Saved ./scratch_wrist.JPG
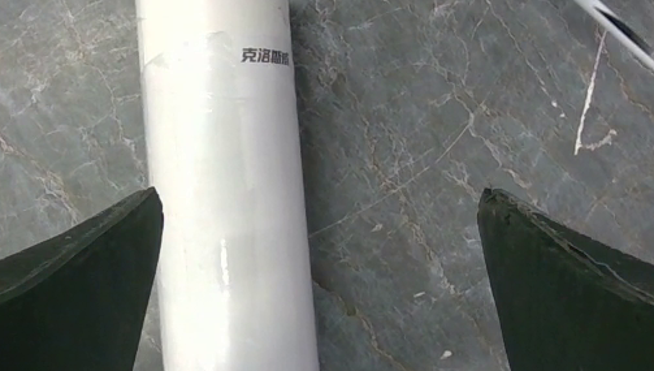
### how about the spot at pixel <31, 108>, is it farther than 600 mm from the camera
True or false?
False

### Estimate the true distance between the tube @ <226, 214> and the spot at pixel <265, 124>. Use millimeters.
40 mm

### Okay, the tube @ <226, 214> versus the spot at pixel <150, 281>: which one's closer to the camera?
The spot at pixel <150, 281>

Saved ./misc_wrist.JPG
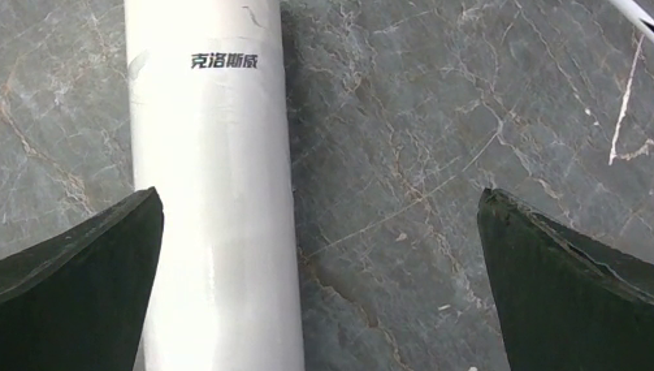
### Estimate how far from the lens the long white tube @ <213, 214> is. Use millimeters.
213 mm

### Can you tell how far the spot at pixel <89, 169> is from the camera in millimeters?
271 mm

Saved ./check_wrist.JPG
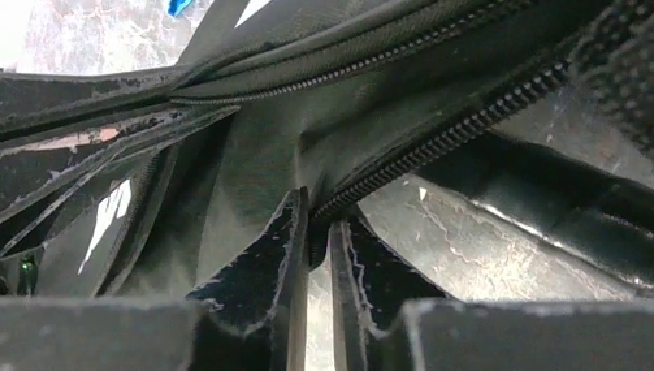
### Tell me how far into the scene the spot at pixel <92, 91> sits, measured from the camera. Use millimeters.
140 mm

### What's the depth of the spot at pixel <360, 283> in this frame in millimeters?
87 mm

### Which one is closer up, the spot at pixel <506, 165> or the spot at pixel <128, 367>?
The spot at pixel <128, 367>

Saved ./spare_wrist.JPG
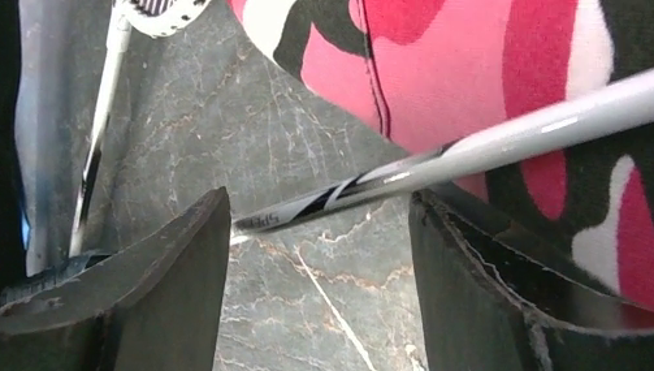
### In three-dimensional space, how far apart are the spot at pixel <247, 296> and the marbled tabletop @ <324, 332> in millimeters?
46 mm

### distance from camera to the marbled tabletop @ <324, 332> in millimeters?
193 mm

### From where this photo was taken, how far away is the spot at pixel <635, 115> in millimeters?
77 mm

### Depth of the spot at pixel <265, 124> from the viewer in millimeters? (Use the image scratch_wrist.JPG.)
230 mm

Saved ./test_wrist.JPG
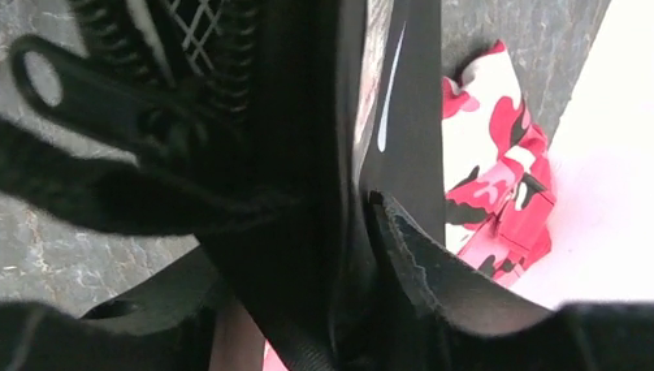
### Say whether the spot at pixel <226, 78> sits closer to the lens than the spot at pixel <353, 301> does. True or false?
True

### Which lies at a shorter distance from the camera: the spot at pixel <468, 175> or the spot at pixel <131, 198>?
The spot at pixel <131, 198>

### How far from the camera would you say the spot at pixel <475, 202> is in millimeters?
434 mm

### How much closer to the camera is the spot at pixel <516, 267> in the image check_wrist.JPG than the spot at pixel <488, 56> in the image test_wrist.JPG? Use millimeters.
173 mm

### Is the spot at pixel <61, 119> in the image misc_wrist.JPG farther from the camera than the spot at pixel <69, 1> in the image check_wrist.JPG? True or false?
False

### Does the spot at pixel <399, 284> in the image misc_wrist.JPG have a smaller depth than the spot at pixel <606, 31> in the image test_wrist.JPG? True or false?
True

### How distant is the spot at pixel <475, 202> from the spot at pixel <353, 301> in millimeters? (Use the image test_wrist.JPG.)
337 mm

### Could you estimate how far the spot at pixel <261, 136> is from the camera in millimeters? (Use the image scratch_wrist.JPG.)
229 mm

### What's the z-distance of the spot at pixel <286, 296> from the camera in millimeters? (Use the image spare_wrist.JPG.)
207 mm

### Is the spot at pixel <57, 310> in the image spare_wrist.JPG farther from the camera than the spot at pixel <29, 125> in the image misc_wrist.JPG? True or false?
False

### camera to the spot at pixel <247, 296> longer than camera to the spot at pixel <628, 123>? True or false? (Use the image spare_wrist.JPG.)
True

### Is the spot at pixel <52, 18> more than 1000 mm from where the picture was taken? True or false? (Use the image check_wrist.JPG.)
False

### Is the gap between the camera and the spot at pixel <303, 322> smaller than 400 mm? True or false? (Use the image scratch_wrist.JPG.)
True

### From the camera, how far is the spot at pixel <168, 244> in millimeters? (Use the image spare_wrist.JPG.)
104 mm

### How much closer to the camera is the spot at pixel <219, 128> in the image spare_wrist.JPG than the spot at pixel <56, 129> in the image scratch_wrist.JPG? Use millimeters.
41 mm

